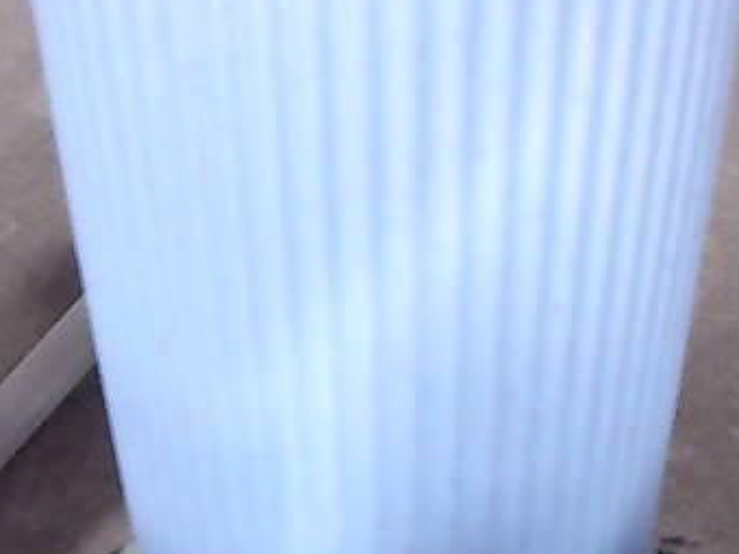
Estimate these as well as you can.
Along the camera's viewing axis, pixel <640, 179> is 0.080 meters out.
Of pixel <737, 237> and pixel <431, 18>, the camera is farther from pixel <737, 237>.
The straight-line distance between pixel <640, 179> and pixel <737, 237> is 0.333 meters.
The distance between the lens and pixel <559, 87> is 0.074 meters.
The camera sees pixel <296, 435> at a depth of 0.083 meters.
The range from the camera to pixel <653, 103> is 0.078 meters.
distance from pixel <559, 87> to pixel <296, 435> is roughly 0.035 meters
